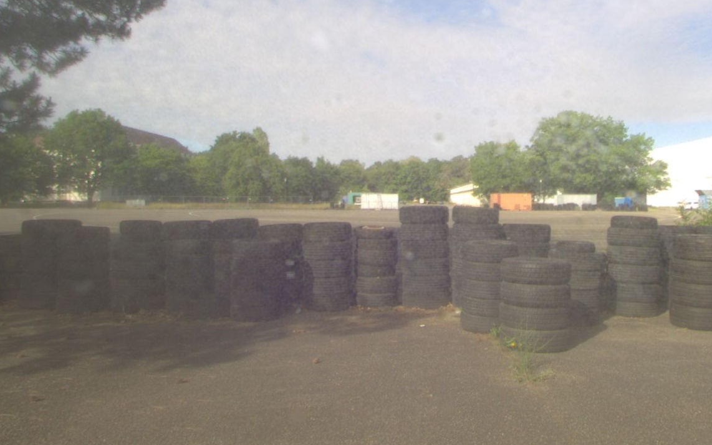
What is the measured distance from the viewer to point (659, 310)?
7.54 metres

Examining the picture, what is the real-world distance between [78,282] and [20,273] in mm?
1383

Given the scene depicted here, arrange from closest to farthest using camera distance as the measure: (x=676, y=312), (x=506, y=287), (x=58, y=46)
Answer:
(x=506, y=287), (x=676, y=312), (x=58, y=46)

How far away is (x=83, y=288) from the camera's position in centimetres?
823

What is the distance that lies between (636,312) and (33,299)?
7842mm

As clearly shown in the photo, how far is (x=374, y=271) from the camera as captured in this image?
8143 millimetres

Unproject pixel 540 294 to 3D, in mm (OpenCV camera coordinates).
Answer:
(1715, 646, 5624)

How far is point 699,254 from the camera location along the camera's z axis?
22.0 feet

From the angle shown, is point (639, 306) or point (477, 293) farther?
point (639, 306)

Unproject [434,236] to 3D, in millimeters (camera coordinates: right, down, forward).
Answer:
(1028, 170, 7950)

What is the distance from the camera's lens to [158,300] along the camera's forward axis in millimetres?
8349

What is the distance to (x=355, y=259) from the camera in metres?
8.26

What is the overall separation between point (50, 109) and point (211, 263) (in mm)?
5631

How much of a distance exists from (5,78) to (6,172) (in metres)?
1.78

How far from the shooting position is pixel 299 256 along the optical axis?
823 centimetres

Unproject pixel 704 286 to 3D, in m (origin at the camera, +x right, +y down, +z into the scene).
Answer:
(3.92, 0.69, 6.71)

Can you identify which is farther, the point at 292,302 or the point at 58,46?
the point at 58,46

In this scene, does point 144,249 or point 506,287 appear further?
point 144,249

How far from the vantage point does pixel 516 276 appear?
5740mm

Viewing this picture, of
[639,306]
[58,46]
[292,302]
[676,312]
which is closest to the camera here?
[676,312]

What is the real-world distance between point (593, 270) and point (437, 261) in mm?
1998

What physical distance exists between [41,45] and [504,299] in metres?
8.10

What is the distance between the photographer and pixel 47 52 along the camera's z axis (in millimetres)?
10308
